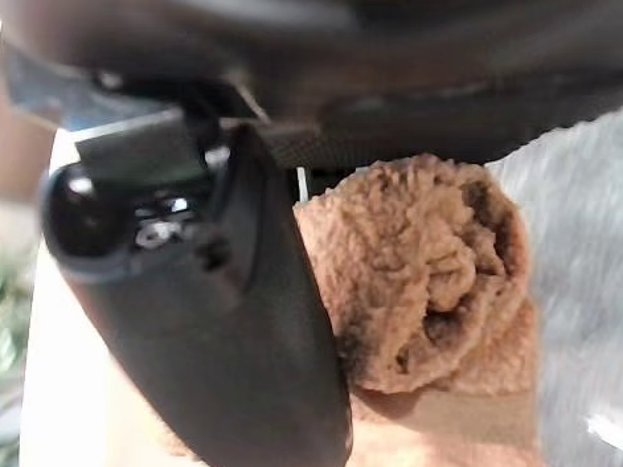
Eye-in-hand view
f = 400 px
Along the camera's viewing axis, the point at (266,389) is 6.4 cm out.
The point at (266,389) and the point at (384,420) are 3.7 cm apart.
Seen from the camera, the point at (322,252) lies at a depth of 8.7 cm.
